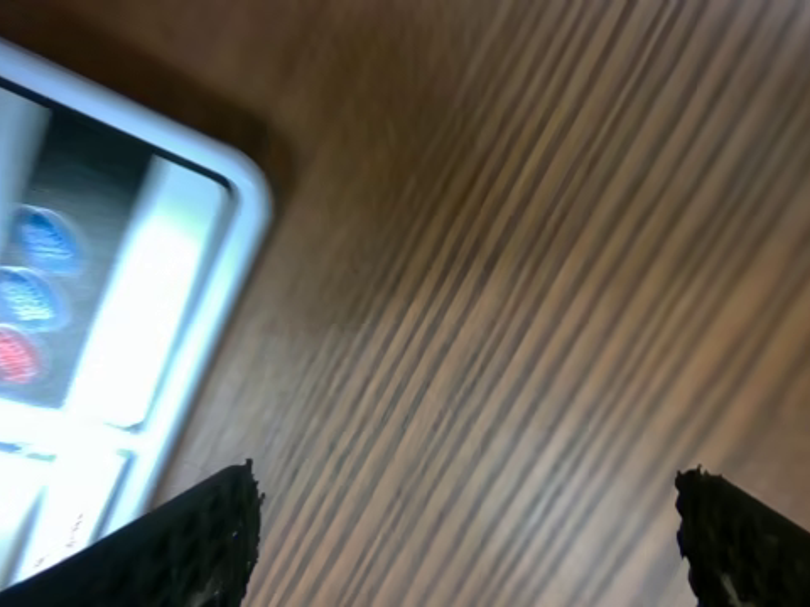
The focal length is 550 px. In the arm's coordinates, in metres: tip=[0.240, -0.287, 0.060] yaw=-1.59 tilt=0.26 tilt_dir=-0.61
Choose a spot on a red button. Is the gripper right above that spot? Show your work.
Red button: at (5, 356)
Going straight down, the gripper lands at: (444, 364)
Offset right in the image ≈ -0.101 m
Offset up in the image ≈ 0.014 m
Image right, in the arm's axes = (cos(yaw), sin(yaw)) = (cos(-1.59), sin(-1.59)) = (-0.019, -1.000)
Image up, in the arm's axes = (-sin(yaw), cos(yaw)) = (1.000, -0.019)
Move = offset right × image right + offset up × image up = -0.101 × (-0.019, -1.000) + 0.014 × (1.000, -0.019) = (0.016, 0.101) m
New position = tip + move = (0.240, -0.287) + (0.016, 0.101) = (0.256, -0.186) m
Length of the move = √(0.016² + 0.101²) = 0.102 m
Lined up (within 0.02 m)? 0.102 ≥ 0.02, so no
